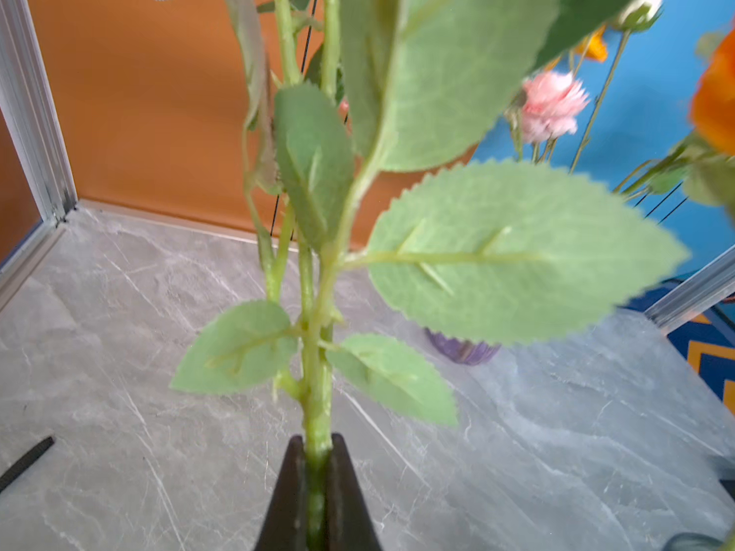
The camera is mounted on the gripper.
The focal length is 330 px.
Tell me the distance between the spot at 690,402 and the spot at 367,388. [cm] The spot at 690,402 and the spot at 367,388 sit about 80.2 cm from each other.
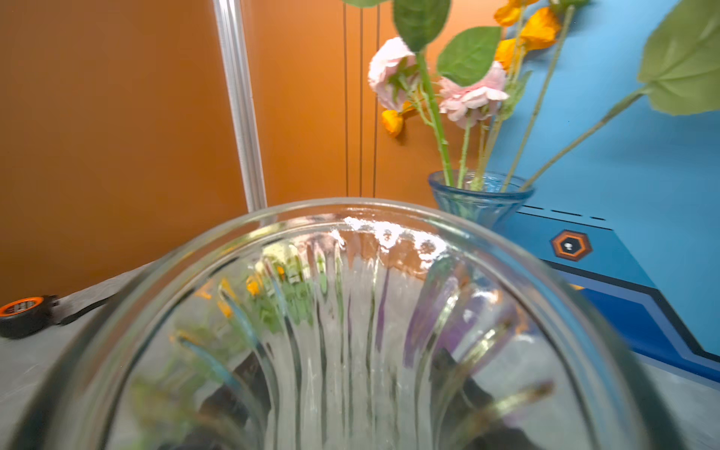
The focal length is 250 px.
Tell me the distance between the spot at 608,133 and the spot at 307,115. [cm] The spot at 608,133 and the spot at 307,115 sit about 52.7 cm from each other.
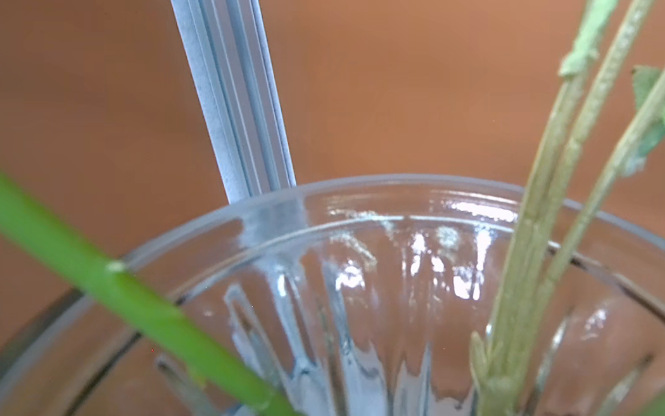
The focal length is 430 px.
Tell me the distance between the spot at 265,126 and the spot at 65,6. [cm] The spot at 265,126 and the spot at 65,6 sit about 14.0 cm from each other.
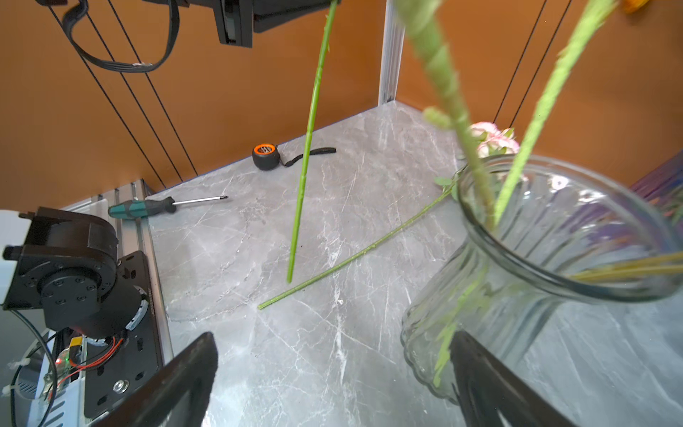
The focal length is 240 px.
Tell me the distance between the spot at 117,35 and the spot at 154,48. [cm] The spot at 117,35 and the spot at 154,48 sit about 5.1 cm from each other.
